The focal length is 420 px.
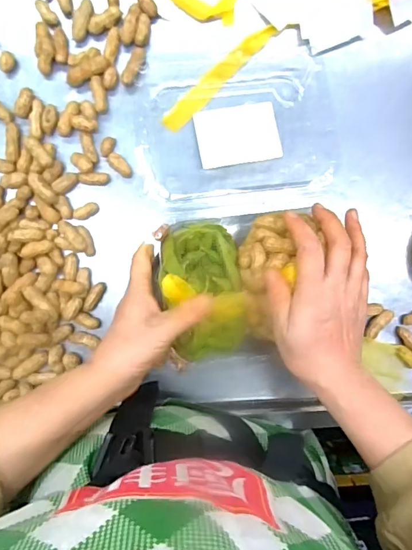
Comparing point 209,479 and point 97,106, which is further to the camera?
point 97,106

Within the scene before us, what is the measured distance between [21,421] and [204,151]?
0.29 metres

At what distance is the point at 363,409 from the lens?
32.6 cm

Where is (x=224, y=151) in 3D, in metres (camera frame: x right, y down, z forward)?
(0.018, -0.121, 0.420)

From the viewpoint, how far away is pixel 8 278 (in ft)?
1.35

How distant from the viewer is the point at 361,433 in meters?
0.32

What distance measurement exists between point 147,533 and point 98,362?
16.1 cm

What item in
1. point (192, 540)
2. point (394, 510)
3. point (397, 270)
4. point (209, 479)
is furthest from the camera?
point (397, 270)

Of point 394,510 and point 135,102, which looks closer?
point 394,510

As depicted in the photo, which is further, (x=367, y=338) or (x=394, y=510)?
(x=367, y=338)

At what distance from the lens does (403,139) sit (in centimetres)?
44.5

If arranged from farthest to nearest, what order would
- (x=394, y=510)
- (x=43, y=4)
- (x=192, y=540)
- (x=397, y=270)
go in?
(x=397, y=270), (x=43, y=4), (x=394, y=510), (x=192, y=540)

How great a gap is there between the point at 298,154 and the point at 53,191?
247 millimetres

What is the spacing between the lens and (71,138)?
0.43 meters

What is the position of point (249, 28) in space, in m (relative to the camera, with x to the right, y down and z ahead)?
(0.042, -0.242, 0.421)

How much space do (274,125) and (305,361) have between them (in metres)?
0.23

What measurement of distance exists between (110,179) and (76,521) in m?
0.32

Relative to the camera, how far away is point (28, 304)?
0.41m

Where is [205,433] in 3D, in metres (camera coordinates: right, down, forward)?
(-0.001, 0.125, 0.331)

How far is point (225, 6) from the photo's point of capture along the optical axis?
1.375 ft

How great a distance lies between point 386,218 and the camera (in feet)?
1.49

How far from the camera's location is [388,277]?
469 mm

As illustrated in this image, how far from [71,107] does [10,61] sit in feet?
0.23
